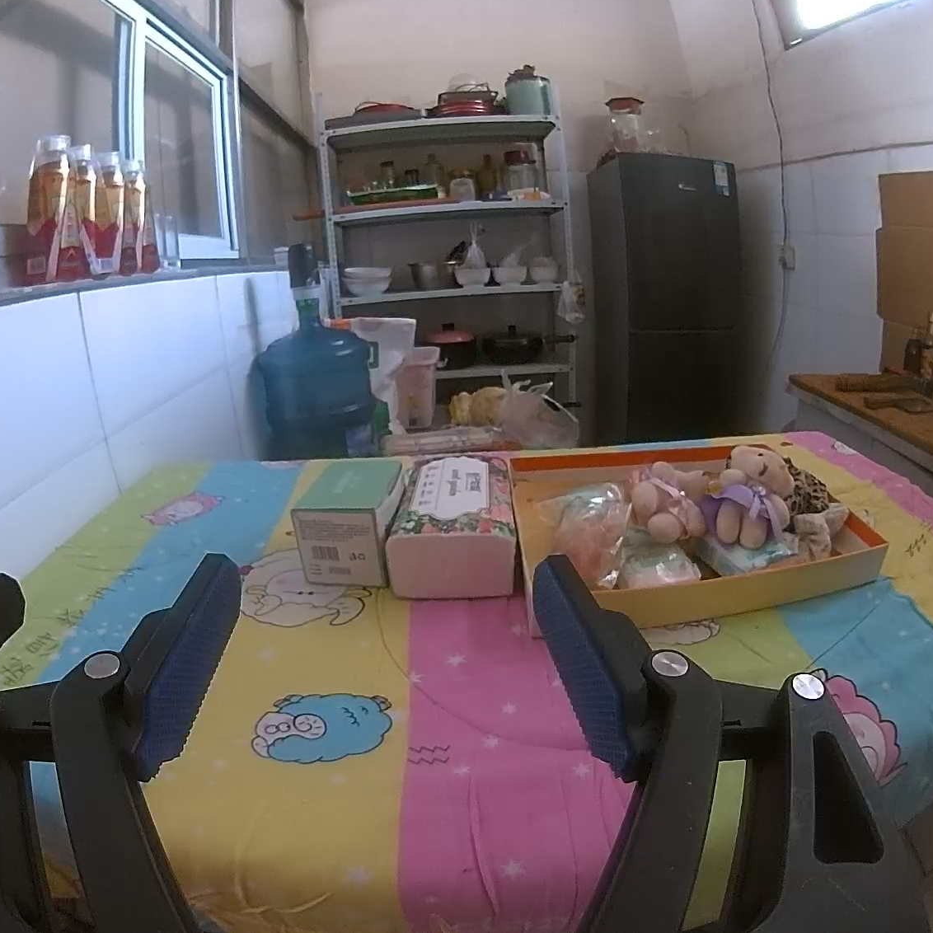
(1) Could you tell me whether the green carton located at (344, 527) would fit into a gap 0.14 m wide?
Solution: yep
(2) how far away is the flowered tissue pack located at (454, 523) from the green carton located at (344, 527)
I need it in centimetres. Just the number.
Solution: 7.7
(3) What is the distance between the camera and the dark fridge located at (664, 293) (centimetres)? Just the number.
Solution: 175.3
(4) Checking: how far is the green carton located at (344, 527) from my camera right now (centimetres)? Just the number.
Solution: 35.1
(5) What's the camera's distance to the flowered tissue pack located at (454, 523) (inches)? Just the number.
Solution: 13.0
